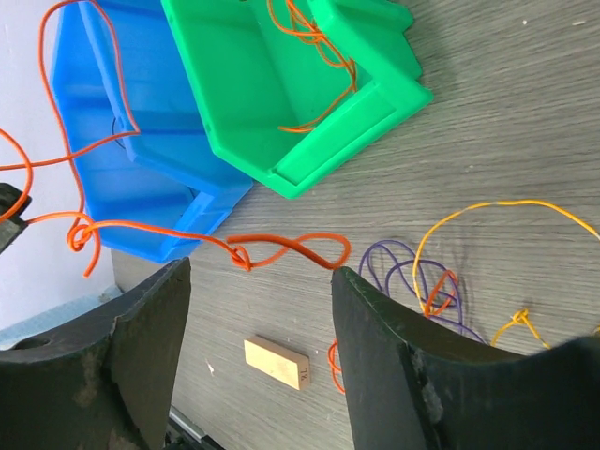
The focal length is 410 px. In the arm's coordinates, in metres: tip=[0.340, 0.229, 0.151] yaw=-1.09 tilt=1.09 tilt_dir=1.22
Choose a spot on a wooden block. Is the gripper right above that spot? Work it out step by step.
Wooden block: at (283, 363)
Going straight down, the gripper lands at: (450, 233)
Offset right in the picture ~ -0.131 m
Offset up in the picture ~ -0.131 m
Picture right, in the arm's axes = (cos(yaw), sin(yaw)) = (cos(-1.09), sin(-1.09)) = (0.462, -0.887)
Picture up, in the arm's axes = (-sin(yaw), cos(yaw)) = (0.887, 0.462)
Move = offset right * picture right + offset up * picture up = -0.131 * (0.462, -0.887) + (-0.131) * (0.887, 0.462) = (-0.177, 0.056) m
Target = tip + move = (0.340, 0.229) + (-0.177, 0.056) = (0.163, 0.285) m
Distance to move = sqrt((-0.177)**2 + 0.056**2) = 0.186 m
Lined up (within 0.02 m)? 0.186 >= 0.02, so no
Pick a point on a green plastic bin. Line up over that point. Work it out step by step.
Green plastic bin: at (266, 84)
Going straight down, the gripper lands at: (450, 233)
Offset right in the picture ~ -0.137 m
Offset up in the picture ~ 0.096 m
Picture right, in the arm's axes = (cos(yaw), sin(yaw)) = (cos(-1.09), sin(-1.09)) = (0.462, -0.887)
Picture up, in the arm's axes = (-sin(yaw), cos(yaw)) = (0.887, 0.462)
Move = offset right * picture right + offset up * picture up = -0.137 * (0.462, -0.887) + 0.096 * (0.887, 0.462) = (0.022, 0.166) m
Target = tip + move = (0.340, 0.229) + (0.022, 0.166) = (0.362, 0.395) m
Distance to move = sqrt(0.022**2 + 0.166**2) = 0.167 m
Lined up before the move (within 0.02 m)? 0.167 >= 0.02, so no
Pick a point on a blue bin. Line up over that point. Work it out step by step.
Blue bin: at (137, 194)
Going straight down, the gripper lands at: (450, 233)
Offset right in the picture ~ -0.309 m
Offset up in the picture ~ 0.002 m
Picture right, in the arm's axes = (cos(yaw), sin(yaw)) = (cos(-1.09), sin(-1.09)) = (0.462, -0.887)
Picture up, in the arm's axes = (-sin(yaw), cos(yaw)) = (0.887, 0.462)
Move = offset right * picture right + offset up * picture up = -0.309 * (0.462, -0.887) + 0.002 * (0.887, 0.462) = (-0.141, 0.275) m
Target = tip + move = (0.340, 0.229) + (-0.141, 0.275) = (0.199, 0.504) m
Distance to move = sqrt((-0.141)**2 + 0.275**2) = 0.309 m
Lined up before the move (within 0.02 m)? 0.309 >= 0.02, so no
